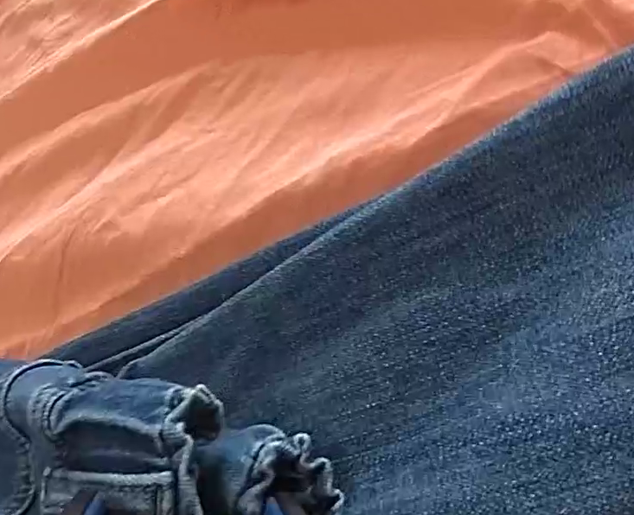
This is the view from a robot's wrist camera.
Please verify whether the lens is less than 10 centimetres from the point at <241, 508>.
no
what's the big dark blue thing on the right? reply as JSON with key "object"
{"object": "denim fabric, likely jeans"}
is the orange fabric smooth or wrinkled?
wrinkled, with soft creases
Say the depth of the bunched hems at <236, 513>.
12.6 centimetres, roughly.
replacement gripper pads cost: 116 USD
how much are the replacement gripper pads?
116 USD
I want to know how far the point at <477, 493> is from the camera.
The camera is 14.9 centimetres from the point at <477, 493>.
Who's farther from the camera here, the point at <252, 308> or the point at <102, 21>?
The point at <102, 21>, it's more distant.
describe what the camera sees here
Blue denim, with thick stitched and frayed edges at the lower left, lies against a wrinkled orange cloth.
